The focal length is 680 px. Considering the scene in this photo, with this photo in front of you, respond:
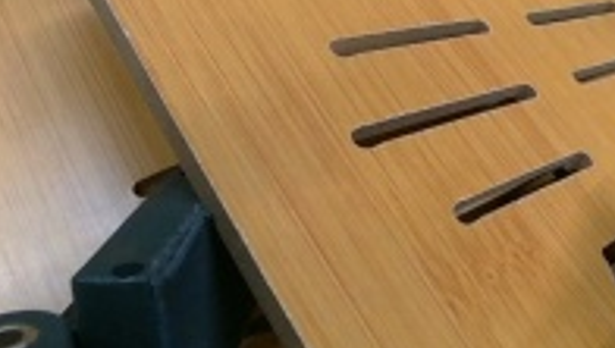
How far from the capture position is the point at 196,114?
7.7cm

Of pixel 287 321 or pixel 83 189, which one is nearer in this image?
pixel 287 321

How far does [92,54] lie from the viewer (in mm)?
130

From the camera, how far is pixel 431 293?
0.075 meters

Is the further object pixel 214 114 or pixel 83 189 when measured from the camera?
pixel 83 189

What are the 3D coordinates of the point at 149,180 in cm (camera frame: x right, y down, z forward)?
(-2.6, 0.1, 12.1)

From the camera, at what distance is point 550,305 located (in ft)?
0.265

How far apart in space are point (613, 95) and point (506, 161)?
0.126 ft

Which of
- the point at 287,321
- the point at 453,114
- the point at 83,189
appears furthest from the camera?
the point at 83,189

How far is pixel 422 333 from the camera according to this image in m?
0.072

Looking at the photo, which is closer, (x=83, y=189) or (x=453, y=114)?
(x=453, y=114)

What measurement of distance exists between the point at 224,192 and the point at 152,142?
5.3cm

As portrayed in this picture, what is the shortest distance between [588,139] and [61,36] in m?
0.095

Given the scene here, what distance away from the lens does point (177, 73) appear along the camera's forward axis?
0.260ft

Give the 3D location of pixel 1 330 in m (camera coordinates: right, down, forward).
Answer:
(-0.028, 0.015, 0.068)

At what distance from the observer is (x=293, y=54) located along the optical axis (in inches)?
3.44

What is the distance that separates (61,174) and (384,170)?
62mm

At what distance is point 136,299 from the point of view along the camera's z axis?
0.066 meters

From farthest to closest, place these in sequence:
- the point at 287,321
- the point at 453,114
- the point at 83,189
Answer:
the point at 83,189, the point at 453,114, the point at 287,321

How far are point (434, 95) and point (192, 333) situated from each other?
0.045m

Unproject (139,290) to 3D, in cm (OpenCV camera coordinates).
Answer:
(-1.5, 1.1, 6.6)

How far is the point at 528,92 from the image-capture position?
10.5 cm

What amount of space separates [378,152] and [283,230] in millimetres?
18
